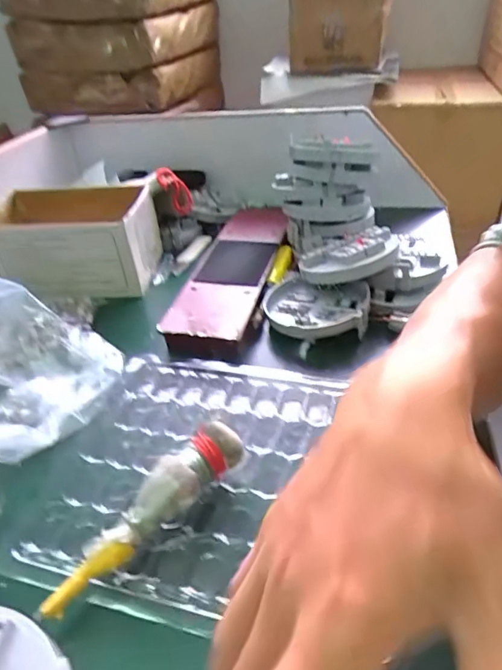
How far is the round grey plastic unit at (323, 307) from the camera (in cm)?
47.0
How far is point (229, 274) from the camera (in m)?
0.534
